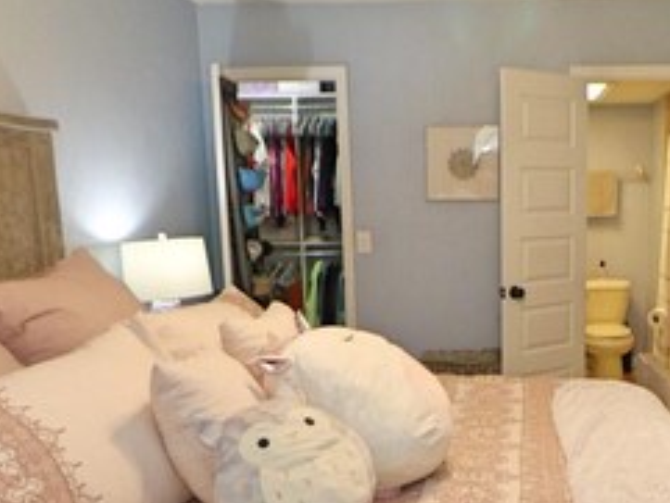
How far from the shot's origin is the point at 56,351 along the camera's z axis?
6.97 feet

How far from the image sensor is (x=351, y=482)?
151 cm

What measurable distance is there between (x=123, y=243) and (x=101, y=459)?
213 centimetres

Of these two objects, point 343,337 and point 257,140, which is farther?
point 257,140

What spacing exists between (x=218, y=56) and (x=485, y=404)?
2915 mm

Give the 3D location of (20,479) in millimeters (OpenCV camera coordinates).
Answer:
(-495, 374, 1379)

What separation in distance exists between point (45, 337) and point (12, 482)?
81cm

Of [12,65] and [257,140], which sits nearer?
[12,65]

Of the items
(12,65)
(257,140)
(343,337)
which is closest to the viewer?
(343,337)

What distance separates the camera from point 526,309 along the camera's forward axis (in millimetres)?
4241

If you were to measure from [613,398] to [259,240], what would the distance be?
9.03ft

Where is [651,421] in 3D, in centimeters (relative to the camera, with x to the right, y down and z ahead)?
(81, 43, 195)

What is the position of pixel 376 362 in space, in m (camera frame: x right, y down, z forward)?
(0.10, 0.26, 1.86)

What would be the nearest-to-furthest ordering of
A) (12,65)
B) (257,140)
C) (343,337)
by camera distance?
(343,337) → (12,65) → (257,140)

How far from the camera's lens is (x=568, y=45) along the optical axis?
4353 millimetres

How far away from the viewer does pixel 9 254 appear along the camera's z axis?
2.74m

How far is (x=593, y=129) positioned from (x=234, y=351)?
4.83 metres

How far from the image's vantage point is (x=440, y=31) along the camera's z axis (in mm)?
4447

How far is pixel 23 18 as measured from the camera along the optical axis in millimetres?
3140

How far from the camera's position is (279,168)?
15.1ft

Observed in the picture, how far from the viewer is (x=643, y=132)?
239 inches

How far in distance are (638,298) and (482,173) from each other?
2.40m
